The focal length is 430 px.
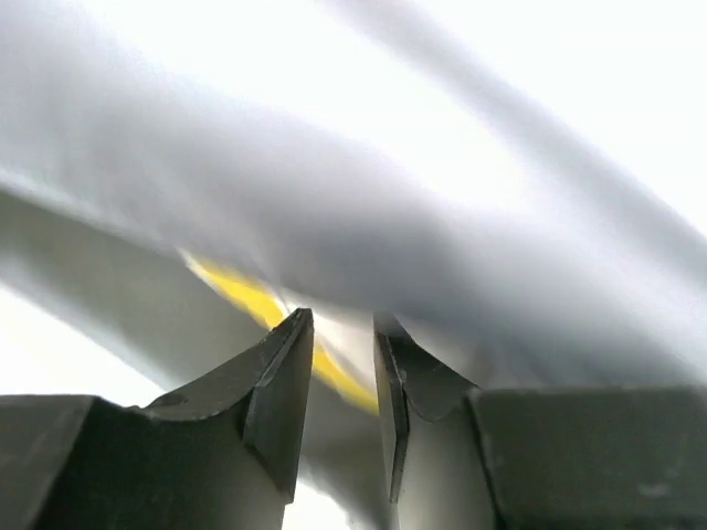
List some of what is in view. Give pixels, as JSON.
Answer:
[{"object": "blurred yellow band", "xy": [249, 295]}]

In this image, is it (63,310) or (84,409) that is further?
(63,310)

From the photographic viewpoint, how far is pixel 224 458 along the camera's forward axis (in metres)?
0.06

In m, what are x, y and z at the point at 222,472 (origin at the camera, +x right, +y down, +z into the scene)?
(-0.019, 0.029, 0.062)

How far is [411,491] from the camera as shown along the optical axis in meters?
0.07

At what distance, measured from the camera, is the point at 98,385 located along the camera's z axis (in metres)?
0.22

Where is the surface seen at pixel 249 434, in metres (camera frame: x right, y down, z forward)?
(-0.019, 0.029, 0.076)

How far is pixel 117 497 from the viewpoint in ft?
0.14

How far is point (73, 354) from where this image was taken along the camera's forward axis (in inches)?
8.34

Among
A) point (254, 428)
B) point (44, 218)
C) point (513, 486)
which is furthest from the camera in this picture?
point (44, 218)

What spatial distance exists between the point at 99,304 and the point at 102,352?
2.5 centimetres

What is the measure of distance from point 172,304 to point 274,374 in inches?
6.80

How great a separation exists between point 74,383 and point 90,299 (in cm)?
4.2

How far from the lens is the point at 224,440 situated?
0.203ft

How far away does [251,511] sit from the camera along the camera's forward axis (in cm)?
7.9

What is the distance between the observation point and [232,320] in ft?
0.88

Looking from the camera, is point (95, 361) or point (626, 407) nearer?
point (626, 407)

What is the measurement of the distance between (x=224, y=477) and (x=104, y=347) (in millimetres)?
194
